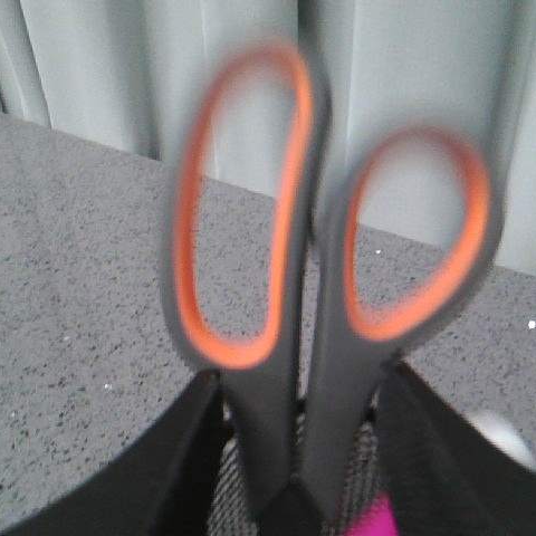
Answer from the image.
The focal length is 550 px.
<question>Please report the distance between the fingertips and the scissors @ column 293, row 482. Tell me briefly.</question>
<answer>Measured from the fingertips, the scissors @ column 293, row 482 is 0.6 inches away.</answer>
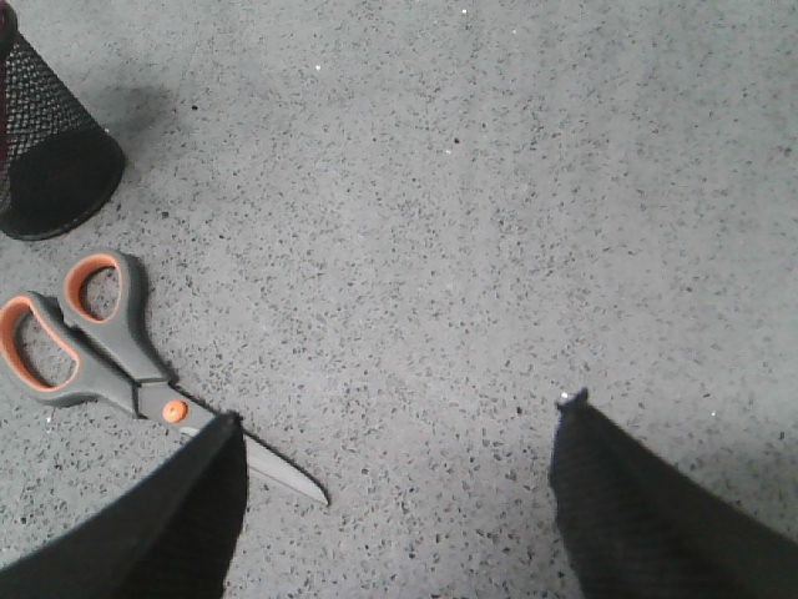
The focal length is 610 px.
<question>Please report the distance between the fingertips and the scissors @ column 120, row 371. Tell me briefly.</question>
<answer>Measured from the fingertips, the scissors @ column 120, row 371 is 8.5 inches away.</answer>
